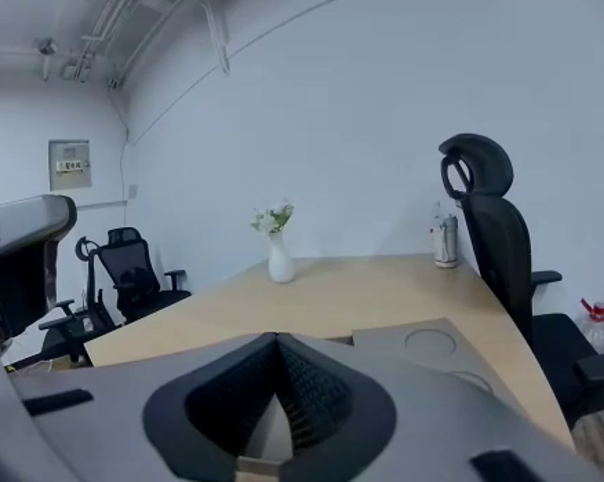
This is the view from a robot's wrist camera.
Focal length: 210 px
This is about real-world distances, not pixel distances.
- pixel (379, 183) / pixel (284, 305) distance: 0.68 metres
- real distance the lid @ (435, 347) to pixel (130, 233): 2.31 metres
